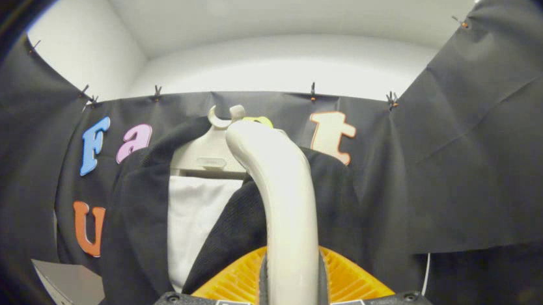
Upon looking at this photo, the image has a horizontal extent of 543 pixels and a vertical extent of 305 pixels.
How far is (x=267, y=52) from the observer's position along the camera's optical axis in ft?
4.582

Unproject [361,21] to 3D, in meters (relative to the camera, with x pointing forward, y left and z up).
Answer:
(1.267, -0.687, 1.266)

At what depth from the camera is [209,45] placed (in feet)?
5.186

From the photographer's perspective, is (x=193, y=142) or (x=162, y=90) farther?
(x=162, y=90)

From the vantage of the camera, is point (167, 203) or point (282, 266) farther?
point (167, 203)

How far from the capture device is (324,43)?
1.399 m

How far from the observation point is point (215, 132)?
0.337m

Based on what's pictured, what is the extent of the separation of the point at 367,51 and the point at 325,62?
1.361 ft

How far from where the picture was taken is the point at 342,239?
0.711 ft

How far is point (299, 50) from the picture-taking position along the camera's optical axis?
137.5 cm

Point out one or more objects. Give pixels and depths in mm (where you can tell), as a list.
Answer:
- black jacket [140, 231]: 207 mm
- pale hanger [209, 153]
- garment steamer [284, 212]
- grey board [69, 290]

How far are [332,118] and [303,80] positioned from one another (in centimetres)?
45.4

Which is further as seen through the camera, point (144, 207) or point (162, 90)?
point (162, 90)

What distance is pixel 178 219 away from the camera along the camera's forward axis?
24.3 cm

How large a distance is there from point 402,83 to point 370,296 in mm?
1453

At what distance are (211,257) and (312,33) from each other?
187.0 centimetres

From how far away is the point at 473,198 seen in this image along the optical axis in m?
0.342

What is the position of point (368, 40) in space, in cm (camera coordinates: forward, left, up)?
(139.2, -77.5, 111.2)
